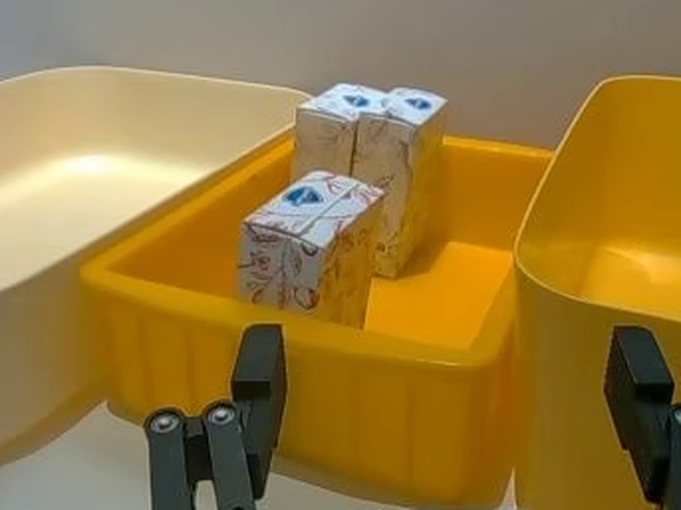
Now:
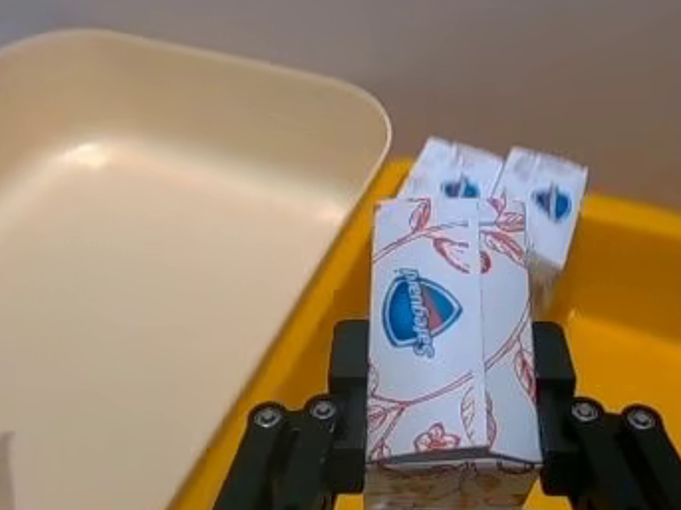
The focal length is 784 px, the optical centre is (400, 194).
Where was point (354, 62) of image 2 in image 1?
[295, 72]
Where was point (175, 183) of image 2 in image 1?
[154, 180]
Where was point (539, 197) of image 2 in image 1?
[408, 100]
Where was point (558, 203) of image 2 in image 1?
[422, 104]
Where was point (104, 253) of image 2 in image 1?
[92, 211]
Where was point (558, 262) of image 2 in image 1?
[415, 123]
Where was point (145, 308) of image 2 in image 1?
hidden
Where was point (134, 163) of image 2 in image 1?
[123, 170]
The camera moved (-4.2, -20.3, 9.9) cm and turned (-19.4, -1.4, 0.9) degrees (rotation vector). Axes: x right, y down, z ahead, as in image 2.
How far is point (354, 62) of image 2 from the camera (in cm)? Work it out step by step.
Same point in image 1: (295, 72)
Lens distortion: small
Without the rotation = (295, 72) rotated by (19.4, 1.4, -0.9) degrees = (299, -224)
Shift in y = -224 - 62 = -286 px
Pixels from centre = -224 - 194 = -418 px
Depth = (focal length · move down - pixels from centre · move ahead) / shift = (784 · (-20.3) - (-418) · 9.9) / (-286) = (-15915.2 - (-4138.2)) / (-286) = -11777 / (-286) = 41.2 cm
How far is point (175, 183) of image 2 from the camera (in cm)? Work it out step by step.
Same point in image 1: (154, 180)
Lens distortion: small
Without the rotation = (154, 180) rotated by (19.4, 1.4, -0.9) degrees = (157, -93)
Shift in y = -93 - 183 = -276 px
Pixels from centre = -93 - 194 = -287 px
Depth = (focal length · move down - pixels from centre · move ahead) / shift = (784 · (-20.3) - (-287) · 9.9) / (-276) = (-15915.2 - (-2841.3)) / (-276) = -13073.9 / (-276) = 47.4 cm
